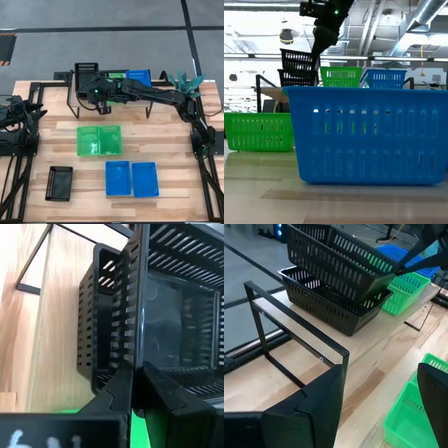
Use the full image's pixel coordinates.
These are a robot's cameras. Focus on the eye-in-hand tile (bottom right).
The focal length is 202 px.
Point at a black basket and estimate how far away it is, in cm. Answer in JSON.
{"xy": [324, 303], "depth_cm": 29.2}
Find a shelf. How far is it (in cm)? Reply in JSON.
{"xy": [369, 333], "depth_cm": 33.0}
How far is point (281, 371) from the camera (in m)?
0.411
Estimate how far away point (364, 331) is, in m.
0.329
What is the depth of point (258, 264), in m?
2.209
